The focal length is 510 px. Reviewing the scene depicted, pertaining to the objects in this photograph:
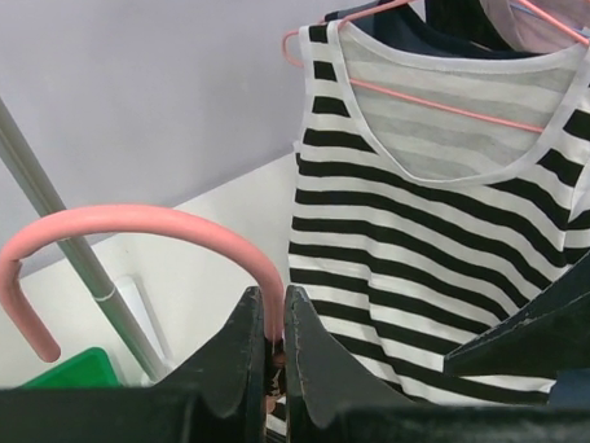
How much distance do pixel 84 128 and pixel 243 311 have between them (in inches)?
26.26

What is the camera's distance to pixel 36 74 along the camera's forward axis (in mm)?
618

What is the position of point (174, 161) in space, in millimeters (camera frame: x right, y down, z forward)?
(-199, -98, 824)

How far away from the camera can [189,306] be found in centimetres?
75.4

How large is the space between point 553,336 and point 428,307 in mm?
427

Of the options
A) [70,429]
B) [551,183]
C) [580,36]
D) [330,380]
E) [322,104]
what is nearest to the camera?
[70,429]

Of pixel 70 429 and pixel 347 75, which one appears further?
pixel 347 75

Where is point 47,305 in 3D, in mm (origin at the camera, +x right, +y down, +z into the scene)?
(-389, 131, 771)

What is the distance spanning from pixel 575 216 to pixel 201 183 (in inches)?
23.60

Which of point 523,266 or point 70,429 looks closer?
point 70,429

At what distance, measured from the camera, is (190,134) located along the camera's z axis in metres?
0.81

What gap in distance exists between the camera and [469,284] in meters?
0.57

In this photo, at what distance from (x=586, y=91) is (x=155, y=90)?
1.775 ft

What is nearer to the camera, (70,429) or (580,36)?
(70,429)

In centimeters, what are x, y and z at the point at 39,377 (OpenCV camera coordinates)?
(-33.3, 20.3, 63.6)

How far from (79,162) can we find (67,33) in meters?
0.20

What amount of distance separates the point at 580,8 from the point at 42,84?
62.2cm

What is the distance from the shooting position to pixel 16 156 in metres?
0.33

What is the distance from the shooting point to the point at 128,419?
1.28 inches

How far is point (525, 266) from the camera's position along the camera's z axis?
0.50 m

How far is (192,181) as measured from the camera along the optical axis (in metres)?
0.88

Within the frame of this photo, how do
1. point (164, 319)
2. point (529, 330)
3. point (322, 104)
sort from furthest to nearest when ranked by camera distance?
point (164, 319) → point (322, 104) → point (529, 330)

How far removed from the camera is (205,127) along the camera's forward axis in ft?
2.67
